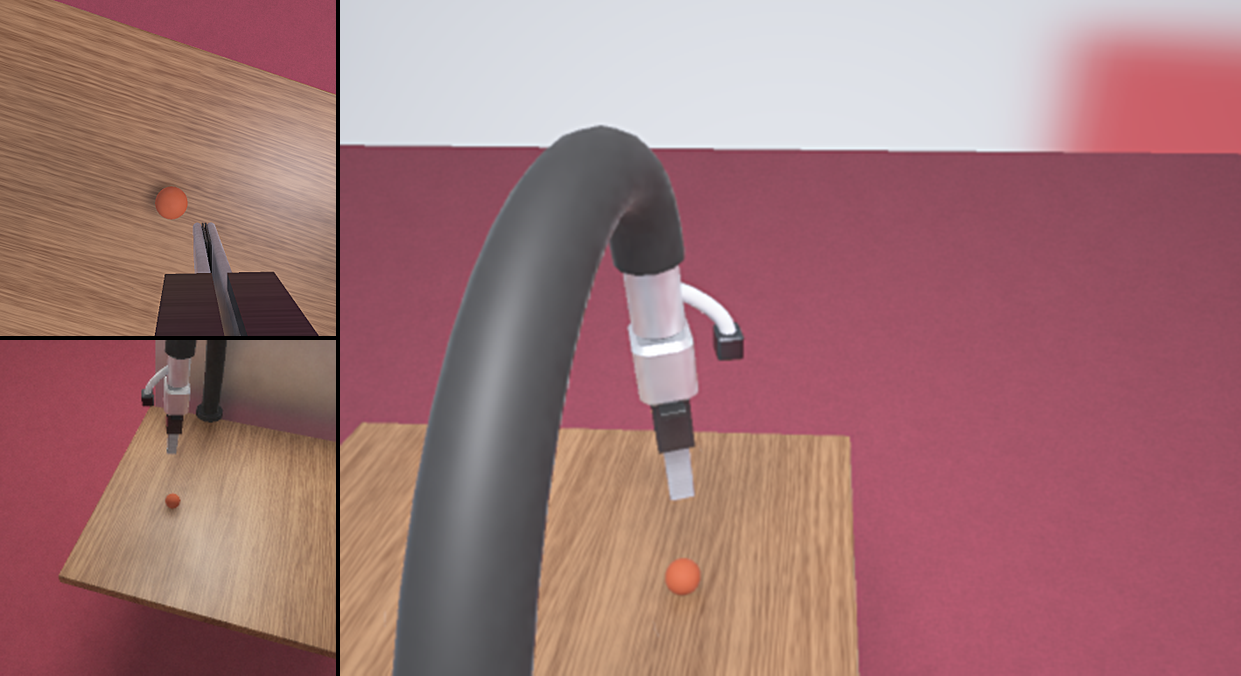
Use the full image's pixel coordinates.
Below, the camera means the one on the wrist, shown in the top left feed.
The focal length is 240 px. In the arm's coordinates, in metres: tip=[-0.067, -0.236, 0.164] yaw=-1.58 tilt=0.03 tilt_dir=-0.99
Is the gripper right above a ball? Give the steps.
Ball: at (171, 202)
Where the gripper would land: (191, 192)
Gap right in the image ≈ -0.025 m
Gap up in the image ≈ -0.003 m
Image right, in the arm's axes = (cos(yaw), sin(yaw)) = (cos(-1.58), sin(-1.58)) = (-0.009, -1.000)
Image up, in the arm's axes = (-sin(yaw), cos(yaw)) = (1.000, -0.009)
Move = gap right × image right + gap up × image up = -0.025 × (-0.009, -1.000) + (-0.003) × (1.000, -0.009) = (-0.003, 0.025) m
Target = tip + move = (-0.067, -0.236) + (-0.003, 0.025) = (-0.070, -0.211) m
Length of the move = √((-0.003)² + 0.025²) = 0.025 m
Lined up (within 0.02 m)? 0.025 ≥ 0.02, so no
